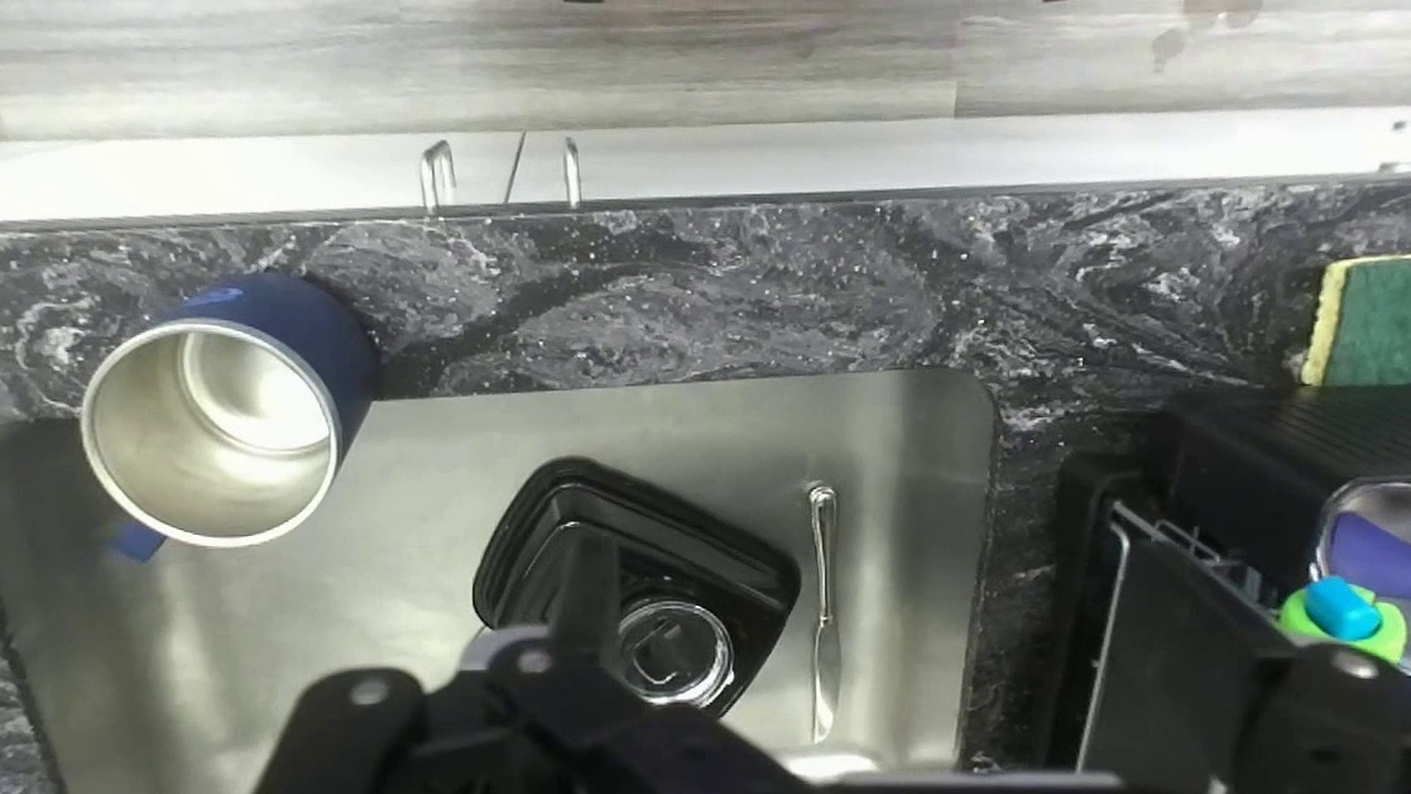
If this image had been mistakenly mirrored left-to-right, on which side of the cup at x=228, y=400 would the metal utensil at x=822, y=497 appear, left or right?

left

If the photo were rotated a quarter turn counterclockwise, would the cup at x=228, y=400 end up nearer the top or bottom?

bottom

